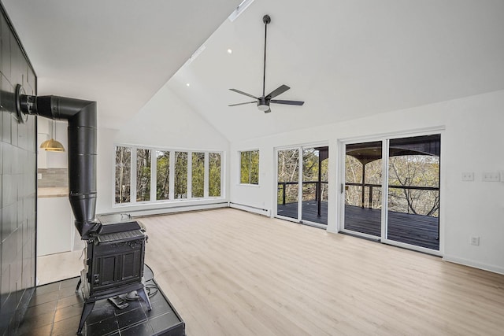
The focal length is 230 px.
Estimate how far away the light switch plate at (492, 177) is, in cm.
308.0
